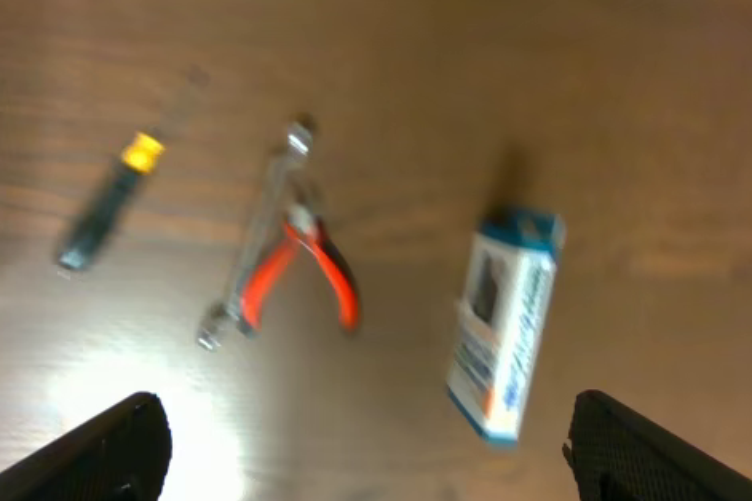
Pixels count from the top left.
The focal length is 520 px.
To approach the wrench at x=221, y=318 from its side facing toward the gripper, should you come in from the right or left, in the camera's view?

Right

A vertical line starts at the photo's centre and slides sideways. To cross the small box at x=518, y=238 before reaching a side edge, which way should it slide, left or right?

Right

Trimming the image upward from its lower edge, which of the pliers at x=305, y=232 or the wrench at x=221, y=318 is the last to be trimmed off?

The pliers

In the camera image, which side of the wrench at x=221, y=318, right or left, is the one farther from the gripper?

Left

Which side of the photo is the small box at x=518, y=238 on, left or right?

Right

